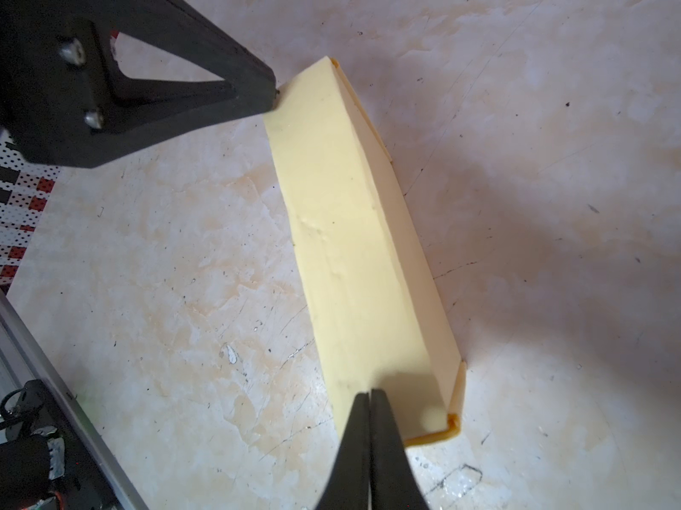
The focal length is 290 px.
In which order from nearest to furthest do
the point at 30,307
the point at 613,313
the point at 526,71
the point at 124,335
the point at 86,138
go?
the point at 86,138
the point at 613,313
the point at 526,71
the point at 124,335
the point at 30,307

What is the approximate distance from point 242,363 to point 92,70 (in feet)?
0.695

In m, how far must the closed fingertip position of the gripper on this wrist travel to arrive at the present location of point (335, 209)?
0.069

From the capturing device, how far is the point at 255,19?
31.4 centimetres

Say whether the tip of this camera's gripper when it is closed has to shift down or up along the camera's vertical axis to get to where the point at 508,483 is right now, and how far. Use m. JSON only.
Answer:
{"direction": "down", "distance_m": 0.076}

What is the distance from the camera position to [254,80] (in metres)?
0.121

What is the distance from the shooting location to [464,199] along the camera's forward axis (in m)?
0.190

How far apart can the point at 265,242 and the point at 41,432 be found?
1.014 ft

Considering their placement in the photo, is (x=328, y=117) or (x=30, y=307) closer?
(x=328, y=117)

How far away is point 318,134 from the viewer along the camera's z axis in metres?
0.123

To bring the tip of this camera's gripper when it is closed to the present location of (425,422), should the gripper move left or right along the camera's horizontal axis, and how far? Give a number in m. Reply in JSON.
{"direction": "right", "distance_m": 0.020}

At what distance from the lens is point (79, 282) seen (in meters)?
0.390

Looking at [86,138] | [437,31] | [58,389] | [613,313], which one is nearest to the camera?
[86,138]

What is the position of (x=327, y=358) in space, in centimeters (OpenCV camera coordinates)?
(-0.4, 3.6, 10.8)

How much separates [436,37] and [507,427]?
0.864ft

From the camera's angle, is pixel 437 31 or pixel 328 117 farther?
pixel 437 31

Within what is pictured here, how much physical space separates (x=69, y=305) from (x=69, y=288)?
0.84 inches

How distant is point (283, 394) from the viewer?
235mm

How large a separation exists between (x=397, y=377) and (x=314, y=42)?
0.956 ft

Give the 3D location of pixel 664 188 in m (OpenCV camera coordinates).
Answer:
(0.181, -0.035, 0.142)

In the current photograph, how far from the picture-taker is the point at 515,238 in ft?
0.568

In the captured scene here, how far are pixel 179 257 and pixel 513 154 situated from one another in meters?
0.317

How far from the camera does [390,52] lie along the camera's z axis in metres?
0.233

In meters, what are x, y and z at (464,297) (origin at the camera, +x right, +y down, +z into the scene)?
(0.083, 0.026, 0.183)

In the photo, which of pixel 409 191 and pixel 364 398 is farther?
pixel 409 191

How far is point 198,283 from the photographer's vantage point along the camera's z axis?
0.971 feet

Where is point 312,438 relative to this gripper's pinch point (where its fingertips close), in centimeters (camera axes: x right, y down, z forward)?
(-2.8, 7.9, 12.4)
